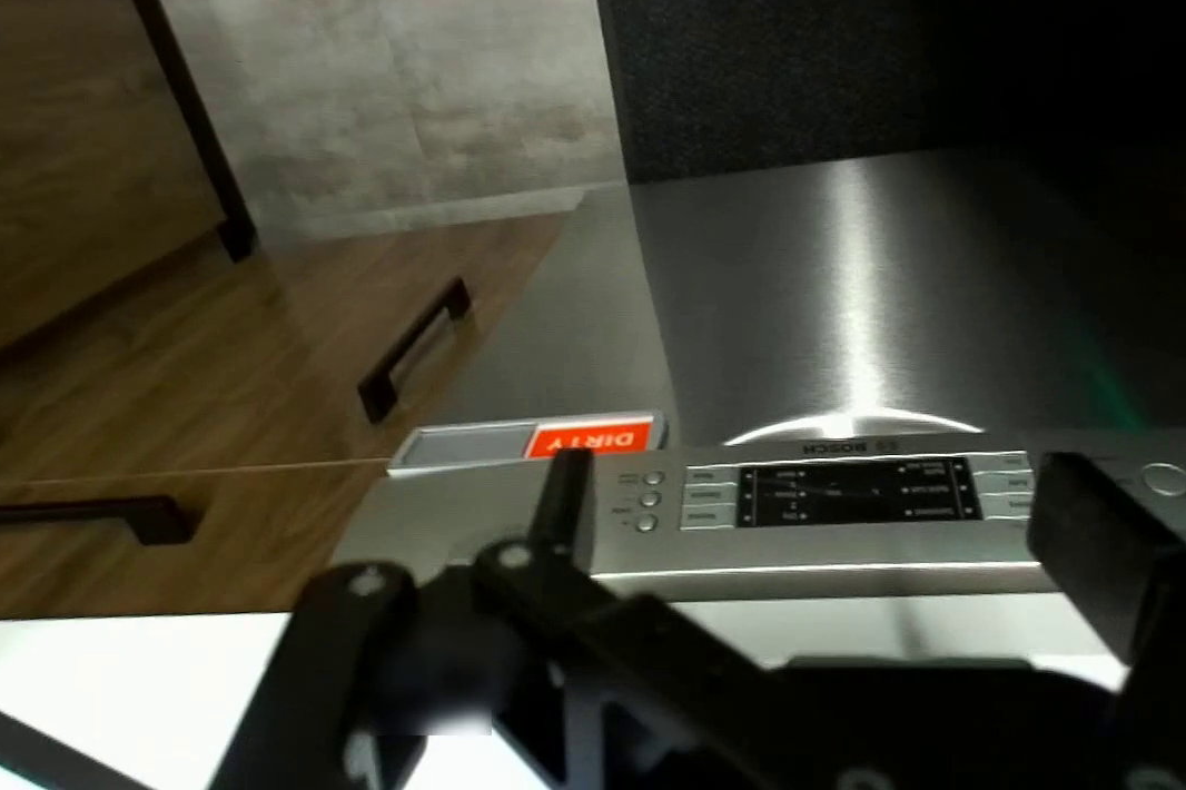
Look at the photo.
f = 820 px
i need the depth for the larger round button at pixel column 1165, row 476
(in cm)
About 40.0 cm.
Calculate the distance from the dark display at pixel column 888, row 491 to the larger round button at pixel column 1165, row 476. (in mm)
That's roughly 132 mm.
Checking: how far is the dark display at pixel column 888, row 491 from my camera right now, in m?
Somewhere near 0.422 m.
